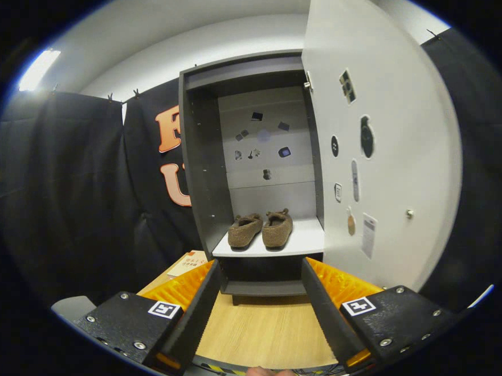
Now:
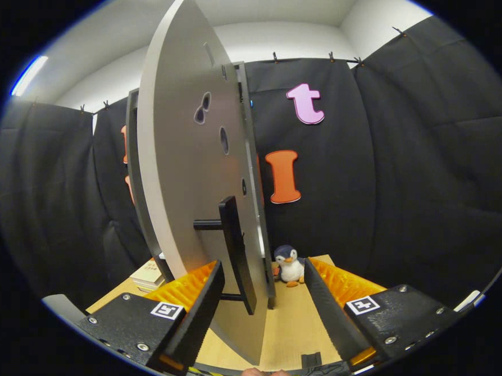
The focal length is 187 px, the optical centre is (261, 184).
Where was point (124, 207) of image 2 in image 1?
[157, 199]
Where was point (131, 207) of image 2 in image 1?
[166, 199]
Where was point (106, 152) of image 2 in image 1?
[138, 142]
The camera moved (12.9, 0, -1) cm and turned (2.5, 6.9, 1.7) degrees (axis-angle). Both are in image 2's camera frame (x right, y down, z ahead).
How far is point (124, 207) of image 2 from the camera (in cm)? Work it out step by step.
In image 1: (157, 199)
Lens distortion: too large to triangulate
Depth by eye ≈ 97.0 cm
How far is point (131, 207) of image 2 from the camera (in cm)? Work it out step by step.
In image 1: (166, 199)
Lens distortion: too large to triangulate
Depth by eye ≈ 98.5 cm
